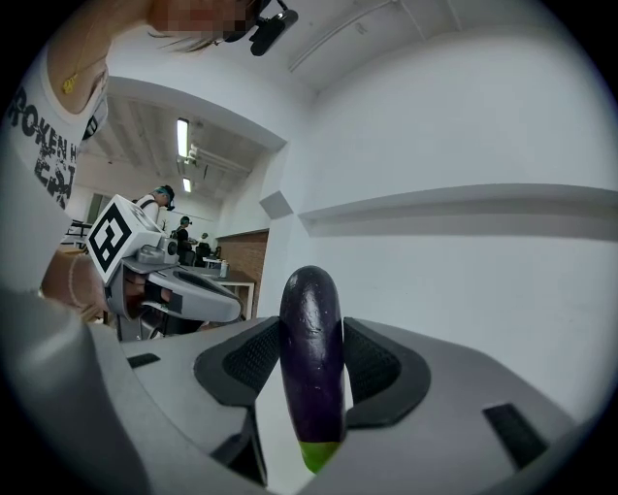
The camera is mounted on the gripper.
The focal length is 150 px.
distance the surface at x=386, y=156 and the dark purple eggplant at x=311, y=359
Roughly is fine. They're about 89 cm apart.
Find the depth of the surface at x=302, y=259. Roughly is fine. Close to 119 cm.
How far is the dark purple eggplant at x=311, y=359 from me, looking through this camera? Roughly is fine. The dark purple eggplant at x=311, y=359 sits about 9 cm away.
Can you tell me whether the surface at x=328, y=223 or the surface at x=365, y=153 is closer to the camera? Closer: the surface at x=365, y=153
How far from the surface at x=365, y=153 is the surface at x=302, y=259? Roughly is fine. Straight line: 88 cm.
